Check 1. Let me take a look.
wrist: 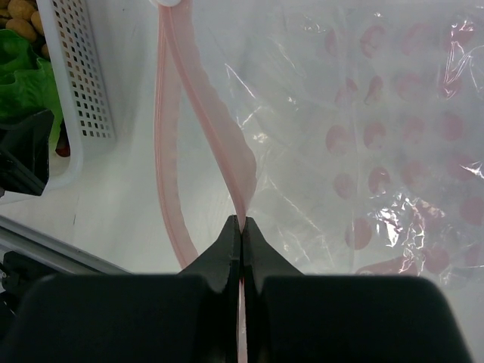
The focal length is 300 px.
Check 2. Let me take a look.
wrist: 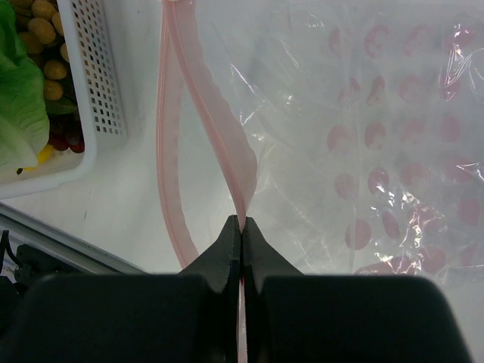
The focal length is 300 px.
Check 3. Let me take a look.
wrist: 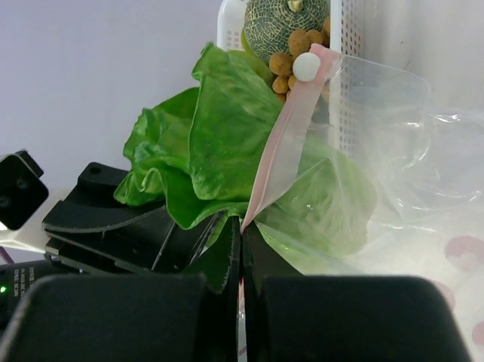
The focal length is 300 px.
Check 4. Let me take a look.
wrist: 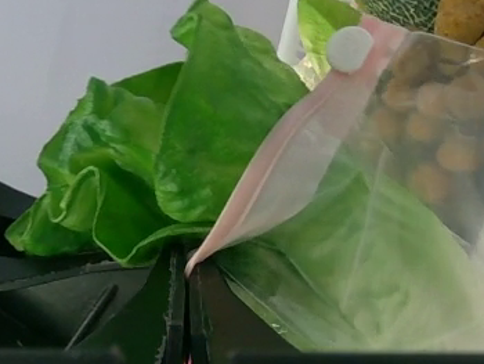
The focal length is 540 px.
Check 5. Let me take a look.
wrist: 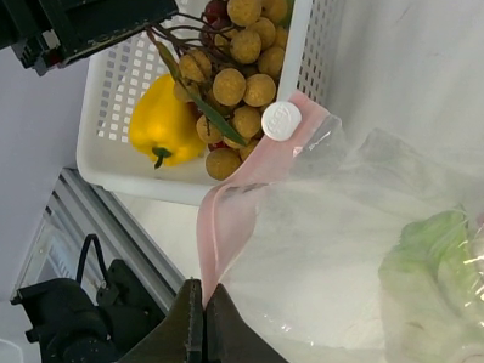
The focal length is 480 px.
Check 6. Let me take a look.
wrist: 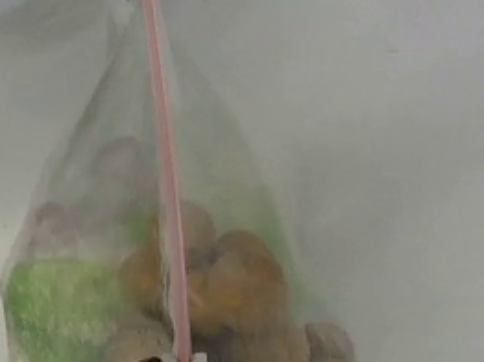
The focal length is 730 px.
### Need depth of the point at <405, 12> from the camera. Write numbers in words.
Fifty-two centimetres.

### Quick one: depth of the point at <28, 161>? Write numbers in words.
Forty-five centimetres.

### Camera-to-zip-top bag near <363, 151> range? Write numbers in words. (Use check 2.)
Thirty-one centimetres.

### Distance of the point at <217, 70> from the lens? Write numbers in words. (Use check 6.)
Forty-nine centimetres.

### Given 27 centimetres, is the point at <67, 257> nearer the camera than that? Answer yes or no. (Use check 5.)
No.

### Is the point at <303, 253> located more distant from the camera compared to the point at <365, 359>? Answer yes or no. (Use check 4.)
Yes.

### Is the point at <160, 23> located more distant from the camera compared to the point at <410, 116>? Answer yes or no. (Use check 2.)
Yes.

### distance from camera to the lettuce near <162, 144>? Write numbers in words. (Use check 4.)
Thirteen centimetres.

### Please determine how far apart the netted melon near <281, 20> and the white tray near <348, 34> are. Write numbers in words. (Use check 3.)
Nine centimetres.

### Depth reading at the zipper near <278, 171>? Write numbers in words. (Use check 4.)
Fourteen centimetres.

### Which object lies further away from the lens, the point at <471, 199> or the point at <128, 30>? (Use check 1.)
The point at <128, 30>.

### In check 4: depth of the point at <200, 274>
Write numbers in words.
Twelve centimetres.

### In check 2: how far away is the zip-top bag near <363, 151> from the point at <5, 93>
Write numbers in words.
Thirty-four centimetres.

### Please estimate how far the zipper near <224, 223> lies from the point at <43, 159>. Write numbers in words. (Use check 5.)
Sixty-two centimetres.

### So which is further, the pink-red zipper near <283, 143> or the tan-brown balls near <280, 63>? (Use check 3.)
The tan-brown balls.

